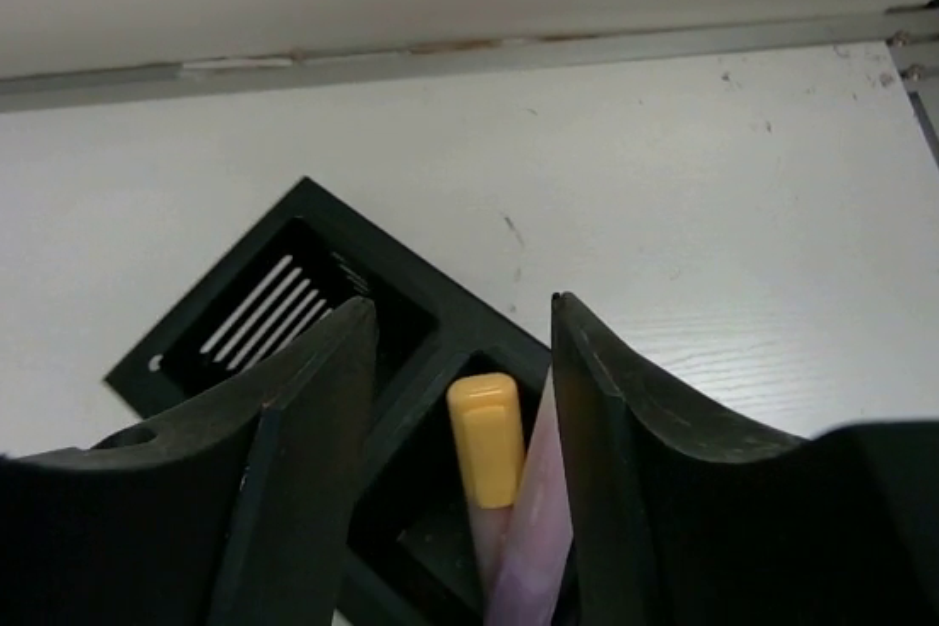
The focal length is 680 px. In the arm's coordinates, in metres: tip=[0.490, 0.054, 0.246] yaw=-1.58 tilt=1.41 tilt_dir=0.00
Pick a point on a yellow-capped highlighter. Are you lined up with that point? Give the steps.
Yellow-capped highlighter: at (485, 412)
Going straight down, the gripper lands at: (489, 408)
Gap right in the picture ≈ -0.002 m
Gap up in the picture ≈ 0.000 m
Picture right, in the arm's axes = (cos(yaw), sin(yaw)) = (cos(-1.58), sin(-1.58)) = (-0.009, -1.000)
Picture up, in the arm's axes = (-sin(yaw), cos(yaw)) = (1.000, -0.009)
Move = gap right × picture right + gap up × picture up = -0.002 × (-0.009, -1.000) + 0.000 × (1.000, -0.009) = (0.000, 0.002) m
New position = tip + move = (0.490, 0.054) + (0.000, 0.002) = (0.490, 0.056) m
Length of the move = √(0.000² + 0.002²) = 0.002 m
Lined up (within 0.02 m)? 0.002 < 0.02, so yes
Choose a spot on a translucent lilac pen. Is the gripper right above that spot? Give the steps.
Translucent lilac pen: at (541, 531)
Going straight down, the gripper lands at: (489, 408)
Gap right in the picture ≈ 0.015 m
Gap up in the picture ≈ -0.035 m
Picture right, in the arm's axes = (cos(yaw), sin(yaw)) = (cos(-1.58), sin(-1.58)) = (-0.009, -1.000)
Picture up, in the arm's axes = (-sin(yaw), cos(yaw)) = (1.000, -0.009)
Move = gap right × picture right + gap up × picture up = 0.015 × (-0.009, -1.000) + (-0.035) × (1.000, -0.009) = (-0.035, -0.015) m
New position = tip + move = (0.490, 0.054) + (-0.035, -0.015) = (0.455, 0.039) m
Length of the move = √((-0.035)² + (-0.015)²) = 0.038 m
Lined up (within 0.02 m)? 0.038 ≥ 0.02, so no
